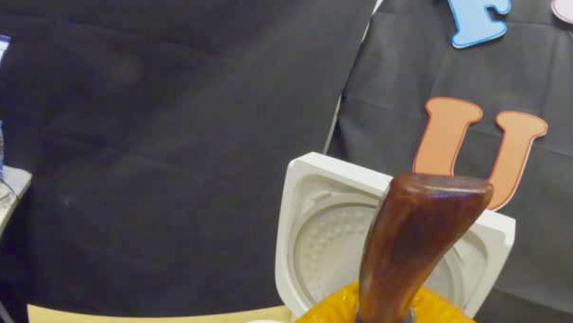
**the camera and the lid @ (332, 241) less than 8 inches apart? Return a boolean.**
false

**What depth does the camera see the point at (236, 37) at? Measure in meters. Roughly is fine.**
0.91 meters

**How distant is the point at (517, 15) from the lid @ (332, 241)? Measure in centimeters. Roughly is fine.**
80 centimeters

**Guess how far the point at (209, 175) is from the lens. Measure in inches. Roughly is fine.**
38 inches

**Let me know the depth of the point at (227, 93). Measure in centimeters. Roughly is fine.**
94 centimeters

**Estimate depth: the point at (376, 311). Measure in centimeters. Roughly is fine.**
9 centimeters

